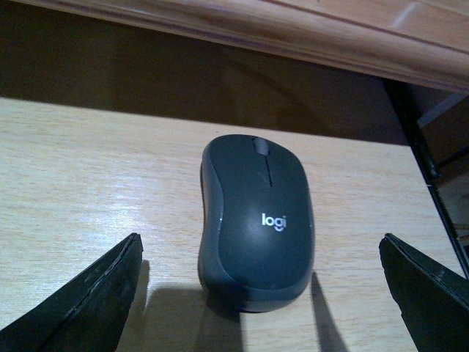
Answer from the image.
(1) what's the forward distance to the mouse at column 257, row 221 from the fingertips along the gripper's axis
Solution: It's 21 millimeters.
